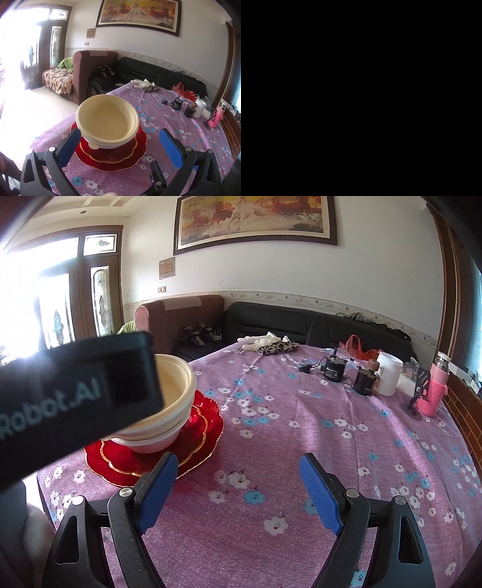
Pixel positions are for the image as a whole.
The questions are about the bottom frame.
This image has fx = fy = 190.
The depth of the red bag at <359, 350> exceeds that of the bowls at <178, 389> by 2 ft.
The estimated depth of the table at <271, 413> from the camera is 1 ft.
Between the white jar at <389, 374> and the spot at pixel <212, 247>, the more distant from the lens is the spot at pixel <212, 247>.
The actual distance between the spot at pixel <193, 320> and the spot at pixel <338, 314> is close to 4 ft.
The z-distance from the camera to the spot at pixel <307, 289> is 5 ft.
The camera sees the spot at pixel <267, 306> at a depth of 5 ft.
